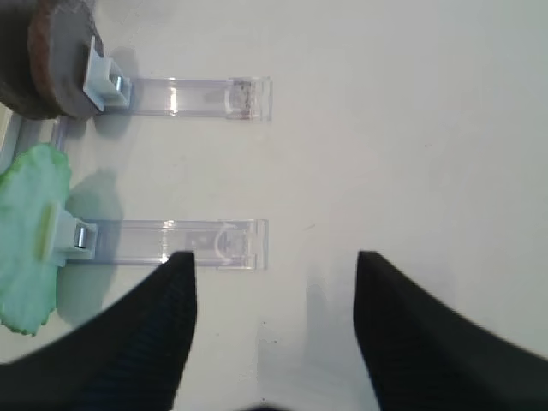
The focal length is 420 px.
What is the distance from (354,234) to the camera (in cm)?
32.5

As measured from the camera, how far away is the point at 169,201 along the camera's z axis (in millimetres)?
329

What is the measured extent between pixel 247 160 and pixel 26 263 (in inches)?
6.63

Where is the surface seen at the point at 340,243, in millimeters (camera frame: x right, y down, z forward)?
(49, 40, 322)

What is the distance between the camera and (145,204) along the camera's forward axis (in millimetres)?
328

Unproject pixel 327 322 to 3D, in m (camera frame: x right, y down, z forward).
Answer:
(0.037, 0.095, 0.306)

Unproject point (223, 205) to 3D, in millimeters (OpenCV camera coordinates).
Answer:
(-41, 11, 329)

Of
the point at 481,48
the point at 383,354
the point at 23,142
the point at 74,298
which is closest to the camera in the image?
the point at 383,354

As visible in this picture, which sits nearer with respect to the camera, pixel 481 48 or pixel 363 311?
pixel 363 311

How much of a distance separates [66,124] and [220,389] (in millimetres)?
241

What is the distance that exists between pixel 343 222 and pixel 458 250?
89mm

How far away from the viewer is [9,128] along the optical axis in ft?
1.105

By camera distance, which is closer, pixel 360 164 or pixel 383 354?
pixel 383 354

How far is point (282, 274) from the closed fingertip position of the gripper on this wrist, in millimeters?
195

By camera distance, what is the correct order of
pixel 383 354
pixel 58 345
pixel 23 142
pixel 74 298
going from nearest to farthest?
pixel 58 345 < pixel 383 354 < pixel 74 298 < pixel 23 142

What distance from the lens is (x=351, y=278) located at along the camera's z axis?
315 millimetres

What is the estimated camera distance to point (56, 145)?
34.0 centimetres

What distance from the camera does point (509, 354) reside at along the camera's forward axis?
6.9 centimetres

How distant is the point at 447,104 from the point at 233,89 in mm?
184

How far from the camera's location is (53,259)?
28.2 centimetres

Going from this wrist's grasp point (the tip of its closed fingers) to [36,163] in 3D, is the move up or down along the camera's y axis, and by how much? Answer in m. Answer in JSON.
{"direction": "up", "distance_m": 0.042}

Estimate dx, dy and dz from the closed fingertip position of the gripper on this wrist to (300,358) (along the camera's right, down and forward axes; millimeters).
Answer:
(17, 93, 176)

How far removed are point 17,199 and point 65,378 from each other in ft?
0.705

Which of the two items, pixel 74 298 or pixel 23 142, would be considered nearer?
pixel 74 298

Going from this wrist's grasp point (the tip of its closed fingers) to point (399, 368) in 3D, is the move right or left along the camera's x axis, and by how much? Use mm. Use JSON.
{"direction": "right", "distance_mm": 26}

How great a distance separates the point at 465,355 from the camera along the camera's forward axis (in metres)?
0.068

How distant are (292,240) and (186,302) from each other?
8.53 inches
